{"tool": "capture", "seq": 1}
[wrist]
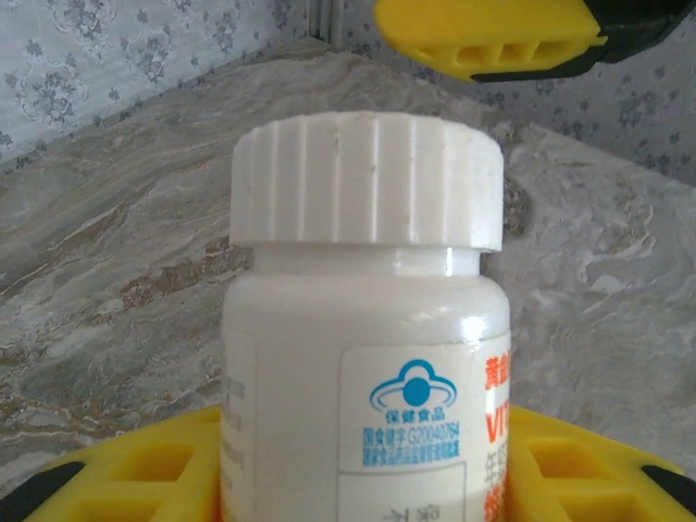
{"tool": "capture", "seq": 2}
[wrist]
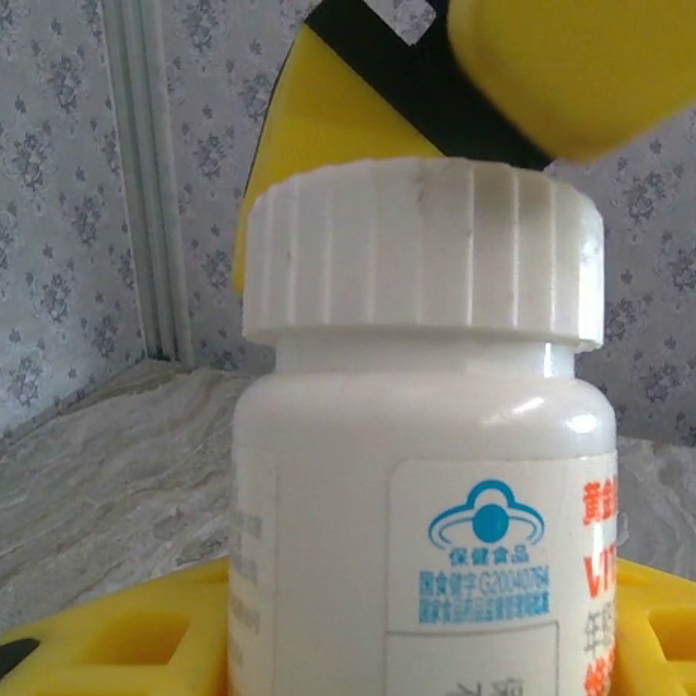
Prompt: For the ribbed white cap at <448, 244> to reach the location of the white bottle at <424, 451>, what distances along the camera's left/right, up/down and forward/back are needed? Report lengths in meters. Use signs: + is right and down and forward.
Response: -0.002, 0.018, -0.002

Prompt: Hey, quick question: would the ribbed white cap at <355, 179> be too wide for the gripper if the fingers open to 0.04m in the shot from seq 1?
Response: No.

